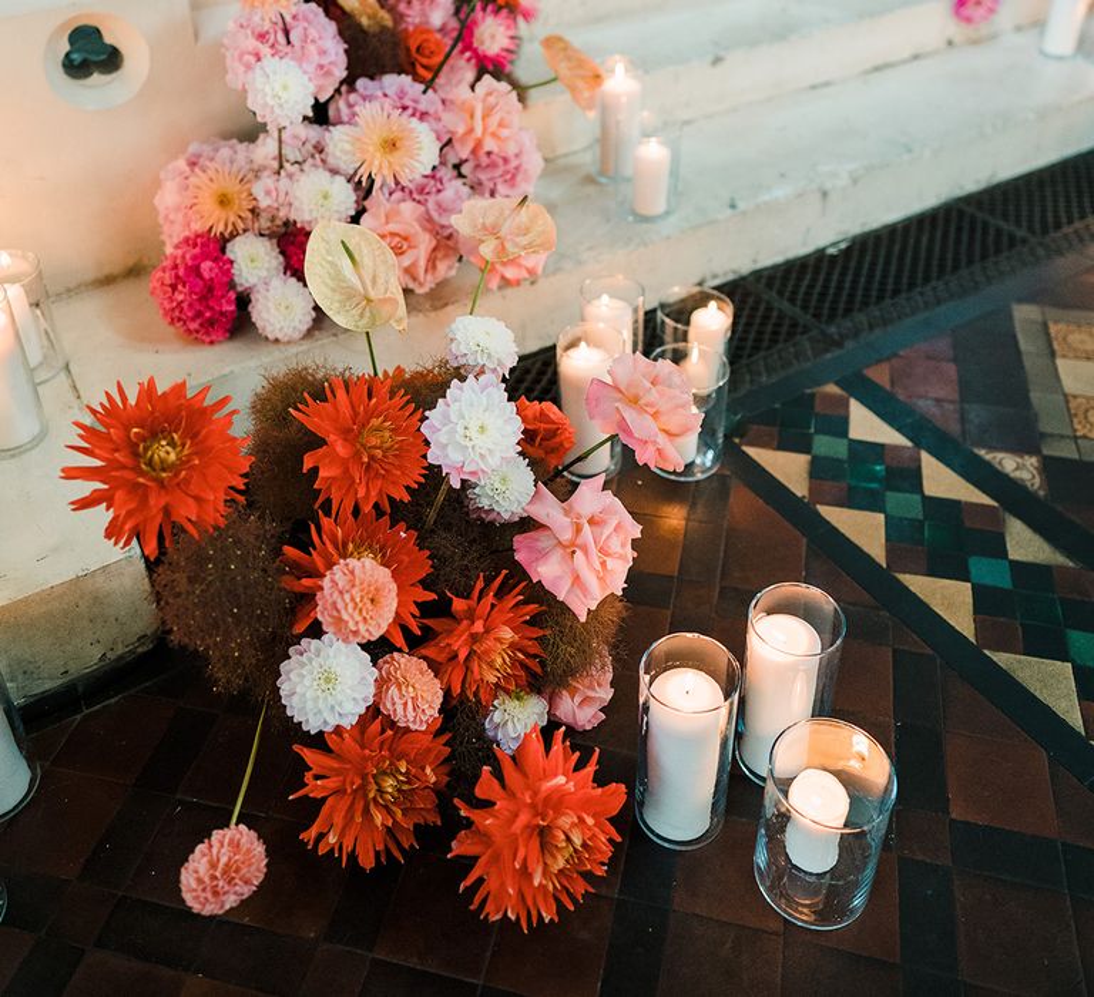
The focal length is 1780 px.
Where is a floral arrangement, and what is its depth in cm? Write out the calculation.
Location: (398, 574)
Endpoints: (318, 227), (489, 916)
Apparent span = √((489 − 318)² + (916 − 227)²) = 710 px
Real span ≈ 60.7 cm
Depth = focal length × real span ÷ apparent span = 1780 × 60.7 ÷ 710 = 152.2 cm
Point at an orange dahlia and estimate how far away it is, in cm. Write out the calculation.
Location: (537, 832)
Endpoints: (495, 920), (569, 747)
Apparent span = √((569 − 495)² + (920 − 747)²) = 188 px
Real span ≈ 15.3 cm
Depth = focal length × real span ÷ apparent span = 1780 × 15.3 ÷ 188 = 144.9 cm
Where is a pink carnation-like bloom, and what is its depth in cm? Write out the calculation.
Location: (579, 544)
Endpoints: (581, 482), (581, 621)
Apparent span = 621 − 482 = 139 px
Real span ≈ 12.1 cm
Depth = focal length × real span ÷ apparent span = 1780 × 12.1 ÷ 139 = 154.9 cm
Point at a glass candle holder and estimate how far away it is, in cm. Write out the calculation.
Location: (685, 739)
Endpoints: (677, 848), (691, 634)
Apparent span = √((691 − 677)² + (848 − 634)²) = 214 px
Real span ≈ 18.8 cm
Depth = focal length × real span ÷ apparent span = 1780 × 18.8 ÷ 214 = 156.4 cm
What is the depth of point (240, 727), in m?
1.71
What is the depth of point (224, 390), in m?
2.02
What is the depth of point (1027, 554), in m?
1.92
